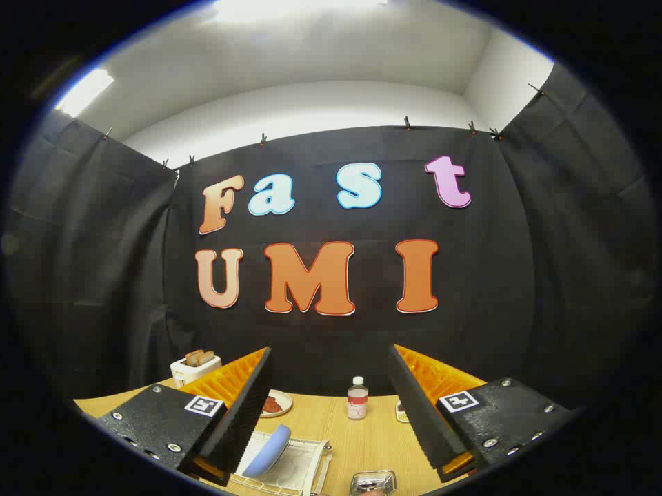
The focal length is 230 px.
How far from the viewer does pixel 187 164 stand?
1.08 m

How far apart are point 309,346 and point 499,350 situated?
0.72 m

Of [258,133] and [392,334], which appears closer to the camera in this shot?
[392,334]

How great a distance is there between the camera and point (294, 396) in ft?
2.01

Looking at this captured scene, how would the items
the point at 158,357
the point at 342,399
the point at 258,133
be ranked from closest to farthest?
the point at 342,399 → the point at 158,357 → the point at 258,133

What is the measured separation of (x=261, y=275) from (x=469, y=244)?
77.6 cm

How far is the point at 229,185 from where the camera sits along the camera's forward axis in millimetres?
953

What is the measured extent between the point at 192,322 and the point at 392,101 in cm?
167.1

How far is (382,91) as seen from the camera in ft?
3.38

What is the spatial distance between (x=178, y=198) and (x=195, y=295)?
2.045 feet

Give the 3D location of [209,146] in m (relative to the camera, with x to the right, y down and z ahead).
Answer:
(-0.732, -0.721, 1.104)

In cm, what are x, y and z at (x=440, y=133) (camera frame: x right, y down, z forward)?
(50.7, -61.2, 83.0)

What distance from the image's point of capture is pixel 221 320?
80.5 cm

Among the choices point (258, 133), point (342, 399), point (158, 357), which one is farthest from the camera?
point (258, 133)

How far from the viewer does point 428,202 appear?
76.5 centimetres

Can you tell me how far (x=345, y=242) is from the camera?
78.0cm

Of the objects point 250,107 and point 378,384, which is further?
point 250,107

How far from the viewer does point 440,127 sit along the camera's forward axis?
838 millimetres

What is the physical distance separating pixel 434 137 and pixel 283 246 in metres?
0.86

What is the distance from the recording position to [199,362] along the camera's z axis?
1.807 ft

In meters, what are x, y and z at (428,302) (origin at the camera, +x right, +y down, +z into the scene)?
(0.325, 0.206, 0.683)

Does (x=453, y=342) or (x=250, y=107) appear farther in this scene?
(x=250, y=107)

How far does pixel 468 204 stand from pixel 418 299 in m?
0.45
